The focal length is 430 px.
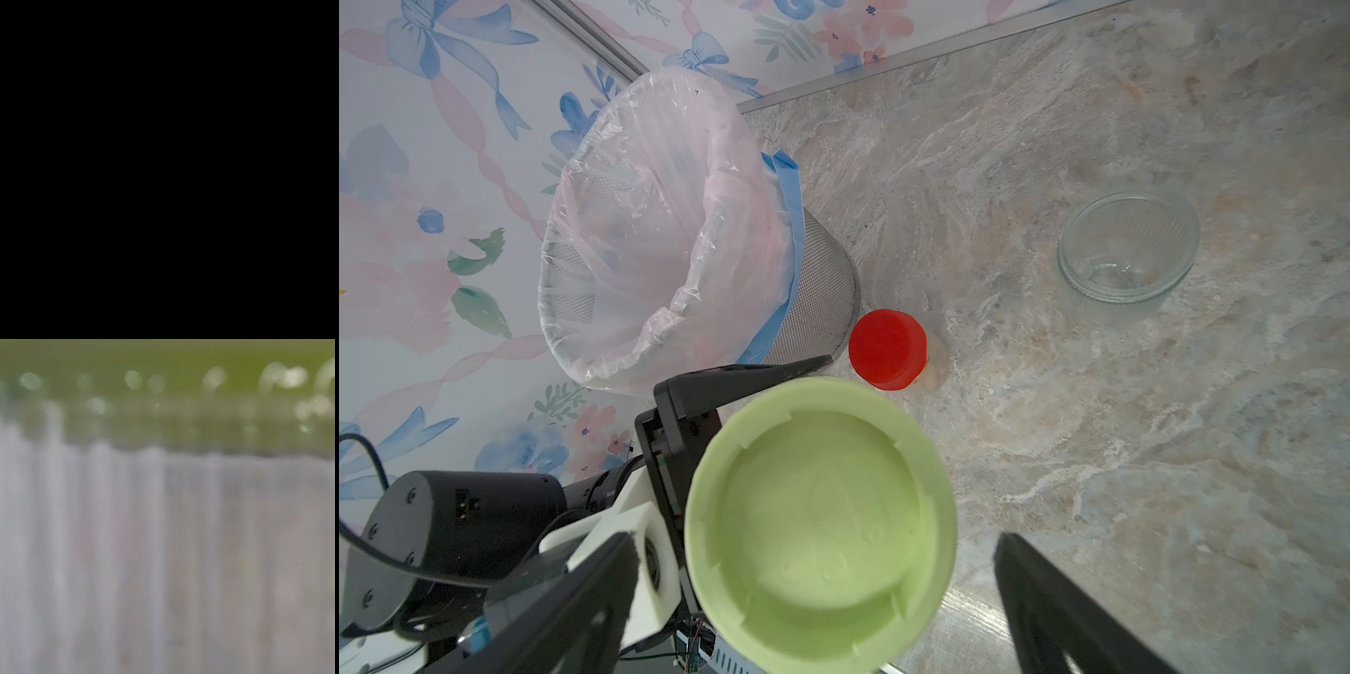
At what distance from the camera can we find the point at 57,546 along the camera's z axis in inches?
3.52

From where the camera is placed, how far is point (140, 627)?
0.254 ft

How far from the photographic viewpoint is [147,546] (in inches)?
3.04

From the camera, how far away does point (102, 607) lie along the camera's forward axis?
82 millimetres

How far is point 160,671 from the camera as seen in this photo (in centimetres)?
7.5

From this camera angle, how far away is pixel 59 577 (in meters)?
0.089

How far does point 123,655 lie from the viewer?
79mm
